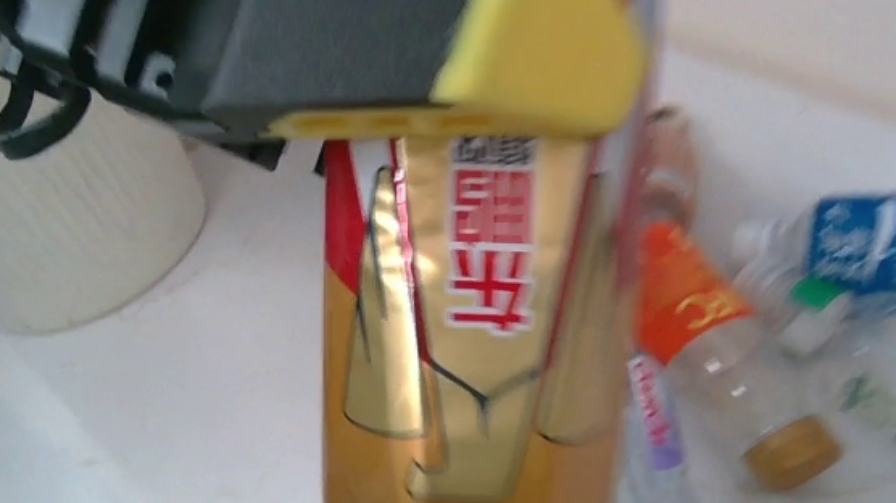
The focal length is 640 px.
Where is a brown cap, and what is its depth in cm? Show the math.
Pixel: (792, 448)
Opposite edges: (756, 476), (829, 432)
Apparent span = sqrt((829 - 756)**2 + (476 - 432)**2) = 85 px
Actual span ~ 3.7 cm
Distance from the camera = focal length * actual span / apparent span = 640 * 3.7 / 85 = 27.9 cm
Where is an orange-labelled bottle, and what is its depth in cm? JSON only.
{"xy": [695, 311], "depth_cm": 31.8}
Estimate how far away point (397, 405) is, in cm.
12.0
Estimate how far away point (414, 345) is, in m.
0.118
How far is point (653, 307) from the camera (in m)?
0.333
